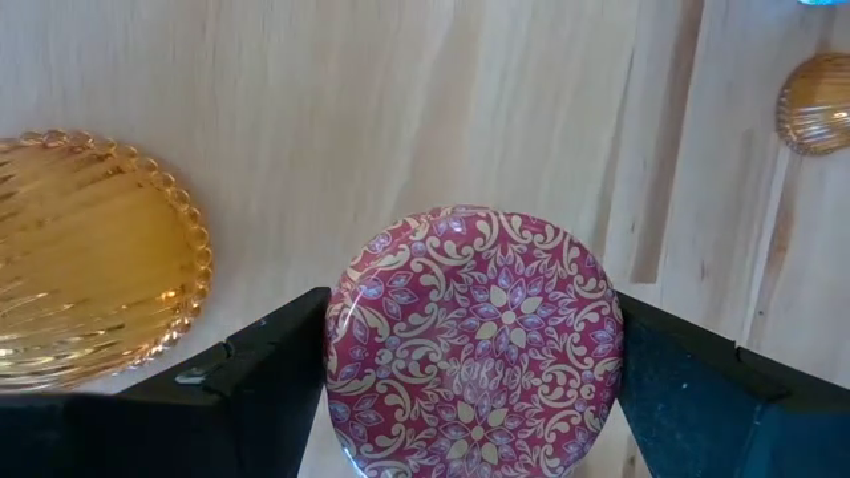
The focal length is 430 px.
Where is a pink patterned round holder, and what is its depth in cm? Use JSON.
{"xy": [473, 347], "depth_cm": 7.9}
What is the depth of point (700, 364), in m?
0.07
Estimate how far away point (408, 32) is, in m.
0.26
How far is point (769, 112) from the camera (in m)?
0.30
